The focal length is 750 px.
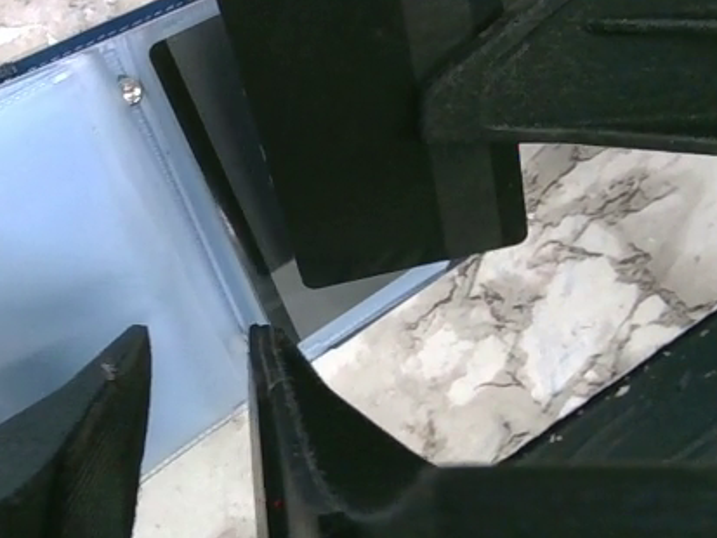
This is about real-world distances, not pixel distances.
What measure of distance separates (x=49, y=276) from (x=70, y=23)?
0.060 meters

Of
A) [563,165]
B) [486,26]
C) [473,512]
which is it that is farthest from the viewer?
[563,165]

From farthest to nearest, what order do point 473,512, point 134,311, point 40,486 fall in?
point 134,311, point 40,486, point 473,512

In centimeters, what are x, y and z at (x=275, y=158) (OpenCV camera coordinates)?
(-1.9, -2.4, 16.5)

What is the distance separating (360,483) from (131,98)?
12.7cm

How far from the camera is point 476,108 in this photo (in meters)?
0.157

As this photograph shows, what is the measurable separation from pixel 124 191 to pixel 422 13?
0.253 ft

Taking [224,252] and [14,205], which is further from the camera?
[224,252]

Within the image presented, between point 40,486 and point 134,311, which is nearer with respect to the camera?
point 40,486

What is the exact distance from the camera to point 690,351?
31.6cm

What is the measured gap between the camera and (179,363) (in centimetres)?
18.7

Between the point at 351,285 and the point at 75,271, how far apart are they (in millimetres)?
77

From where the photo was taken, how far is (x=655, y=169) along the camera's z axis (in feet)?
0.954

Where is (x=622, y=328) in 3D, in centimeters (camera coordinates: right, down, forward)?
(9.4, 2.1, 29.1)

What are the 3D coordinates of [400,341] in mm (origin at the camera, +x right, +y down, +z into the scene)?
(12, 22, 235)

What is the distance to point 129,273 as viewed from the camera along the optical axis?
17.4 cm

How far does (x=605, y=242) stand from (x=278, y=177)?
153 mm

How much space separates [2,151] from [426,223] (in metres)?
0.096

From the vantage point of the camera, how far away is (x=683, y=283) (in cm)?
30.8

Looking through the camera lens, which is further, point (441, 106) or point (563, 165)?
point (563, 165)

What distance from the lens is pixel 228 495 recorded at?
8.18 inches

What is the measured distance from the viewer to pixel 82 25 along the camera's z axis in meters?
0.168

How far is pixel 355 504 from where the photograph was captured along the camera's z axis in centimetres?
6.8
